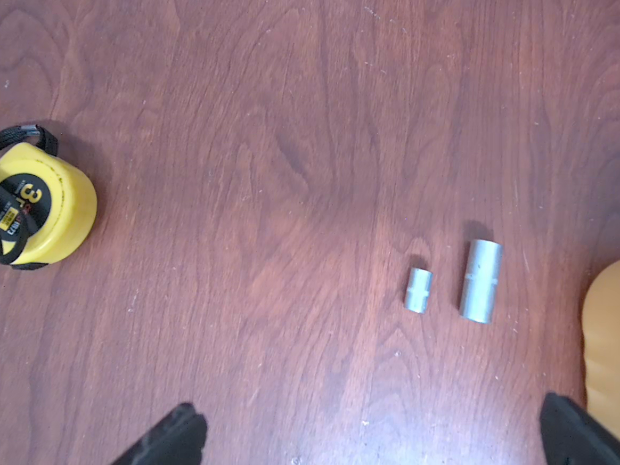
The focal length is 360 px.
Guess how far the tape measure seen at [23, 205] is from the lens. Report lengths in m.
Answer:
0.221 m.
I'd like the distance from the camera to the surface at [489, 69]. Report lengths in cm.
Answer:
22.6 cm.
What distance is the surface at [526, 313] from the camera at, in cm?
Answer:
21.5 cm.
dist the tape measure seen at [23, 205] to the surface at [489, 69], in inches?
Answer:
11.3 in.
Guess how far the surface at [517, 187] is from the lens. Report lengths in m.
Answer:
0.220 m.
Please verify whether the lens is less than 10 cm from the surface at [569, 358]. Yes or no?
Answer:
No.
